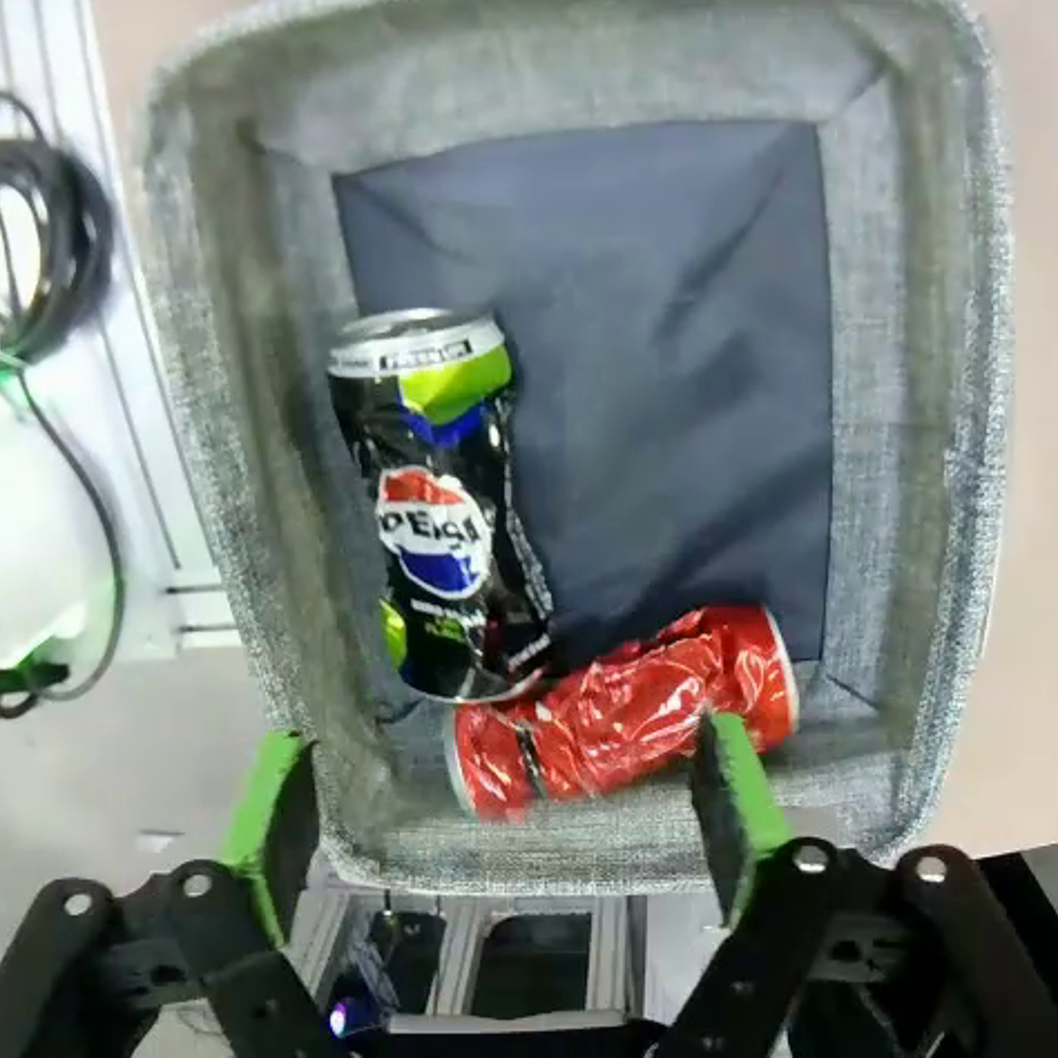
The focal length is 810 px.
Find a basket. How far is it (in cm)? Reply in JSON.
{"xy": [224, 322], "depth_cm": 22.3}
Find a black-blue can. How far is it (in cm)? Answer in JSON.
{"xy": [438, 512], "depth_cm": 25.5}
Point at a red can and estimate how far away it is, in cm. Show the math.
Position in the image: (626, 706)
Opposite edges: (451, 757), (789, 663)
Size in the image = sqrt((789 - 451)^2 + (757 - 663)^2) = 351 px
Physical size: about 12.8 cm
Depth = focal length * physical size / size in the image = 810 * 12.8 / 351 = 29.5 cm
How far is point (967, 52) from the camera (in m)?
0.145
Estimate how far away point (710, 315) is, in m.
0.255
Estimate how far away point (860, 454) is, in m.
0.263
